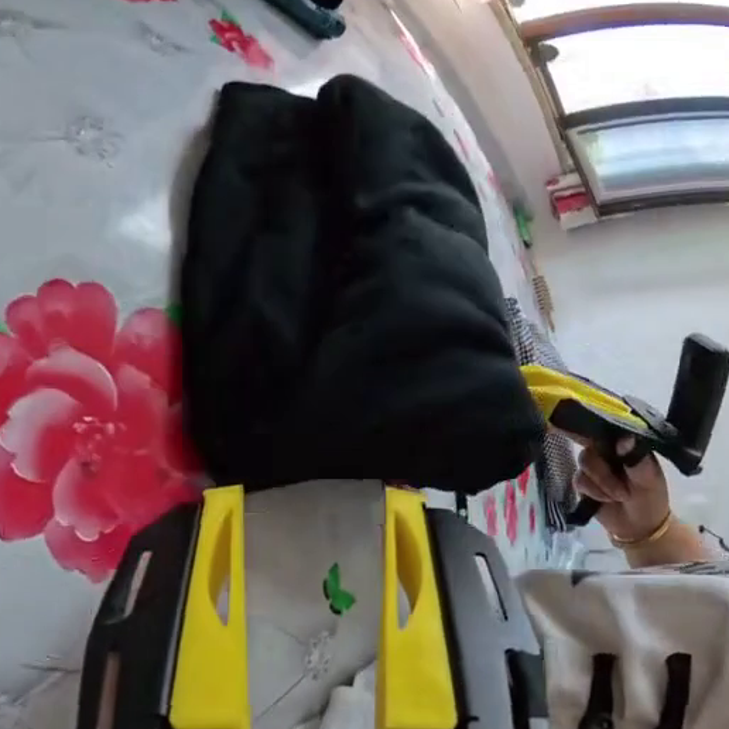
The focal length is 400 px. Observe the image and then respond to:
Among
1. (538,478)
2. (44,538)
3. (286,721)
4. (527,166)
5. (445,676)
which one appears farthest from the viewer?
(527,166)

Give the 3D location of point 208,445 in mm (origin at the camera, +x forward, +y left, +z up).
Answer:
(179, 75, -36)

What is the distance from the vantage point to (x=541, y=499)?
1.098m

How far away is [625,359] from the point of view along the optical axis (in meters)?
1.782

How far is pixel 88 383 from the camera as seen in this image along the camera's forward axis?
0.487 feet

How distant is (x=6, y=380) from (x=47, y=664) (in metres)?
0.113

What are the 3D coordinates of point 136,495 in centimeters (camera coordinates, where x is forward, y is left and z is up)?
(15.0, 10.1, -5.2)

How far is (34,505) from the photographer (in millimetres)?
111

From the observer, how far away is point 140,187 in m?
0.200

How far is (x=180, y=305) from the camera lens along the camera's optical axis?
0.203m

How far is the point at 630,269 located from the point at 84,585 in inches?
95.63

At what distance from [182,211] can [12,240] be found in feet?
0.341

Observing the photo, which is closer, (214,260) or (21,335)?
(21,335)

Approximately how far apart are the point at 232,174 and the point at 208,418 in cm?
15.6

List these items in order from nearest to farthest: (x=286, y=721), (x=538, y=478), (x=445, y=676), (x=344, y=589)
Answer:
1. (x=445, y=676)
2. (x=286, y=721)
3. (x=344, y=589)
4. (x=538, y=478)

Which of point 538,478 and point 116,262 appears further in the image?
point 538,478

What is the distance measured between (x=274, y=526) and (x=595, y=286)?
7.450 ft

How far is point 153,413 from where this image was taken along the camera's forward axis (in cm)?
17.1

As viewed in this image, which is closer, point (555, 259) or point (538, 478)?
point (538, 478)

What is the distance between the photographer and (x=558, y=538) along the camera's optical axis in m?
1.378

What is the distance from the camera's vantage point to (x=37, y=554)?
0.340 ft

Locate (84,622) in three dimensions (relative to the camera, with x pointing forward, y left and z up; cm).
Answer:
(10.6, 11.1, -9.3)

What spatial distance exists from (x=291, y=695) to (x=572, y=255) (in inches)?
96.89
